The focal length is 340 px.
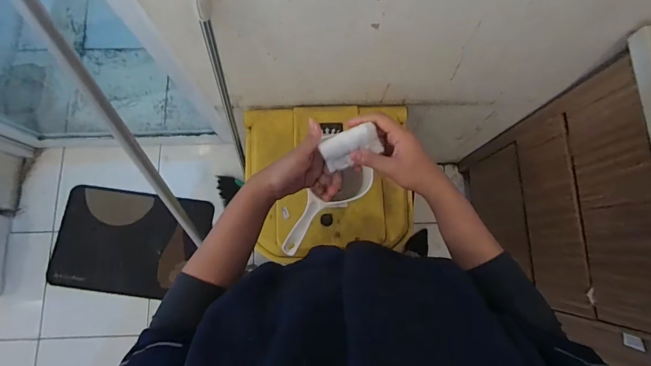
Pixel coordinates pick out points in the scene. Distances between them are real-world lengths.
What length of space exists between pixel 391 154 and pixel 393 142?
15mm

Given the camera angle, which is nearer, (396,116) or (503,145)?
(396,116)

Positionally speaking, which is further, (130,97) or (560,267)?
(130,97)

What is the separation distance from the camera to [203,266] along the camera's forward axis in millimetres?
406

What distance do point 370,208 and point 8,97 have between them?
1587mm

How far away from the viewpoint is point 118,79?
1482mm

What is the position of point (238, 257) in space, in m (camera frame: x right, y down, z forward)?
(-0.109, 0.093, 0.427)

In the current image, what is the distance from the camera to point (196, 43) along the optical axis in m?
0.577

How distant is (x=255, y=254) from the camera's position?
80.0 cm

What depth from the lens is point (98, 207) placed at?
1.372 m

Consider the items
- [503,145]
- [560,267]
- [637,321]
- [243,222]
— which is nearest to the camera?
[243,222]

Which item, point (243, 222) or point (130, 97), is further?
point (130, 97)

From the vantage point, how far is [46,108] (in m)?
1.406

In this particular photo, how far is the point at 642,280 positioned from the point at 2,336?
6.079 ft

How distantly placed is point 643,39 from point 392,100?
467mm

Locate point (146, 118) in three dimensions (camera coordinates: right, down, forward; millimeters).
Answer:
(-753, -274, 1443)

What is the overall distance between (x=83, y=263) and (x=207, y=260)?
46.97 inches

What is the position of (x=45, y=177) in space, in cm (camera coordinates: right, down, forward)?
(-109.2, -2.3, 133.5)

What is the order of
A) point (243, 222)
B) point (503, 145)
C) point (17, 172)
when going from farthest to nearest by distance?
1. point (17, 172)
2. point (503, 145)
3. point (243, 222)

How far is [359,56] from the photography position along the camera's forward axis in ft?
2.276

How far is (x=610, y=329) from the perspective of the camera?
0.706 m

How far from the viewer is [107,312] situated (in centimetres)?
136.3

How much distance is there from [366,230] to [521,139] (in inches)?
21.69
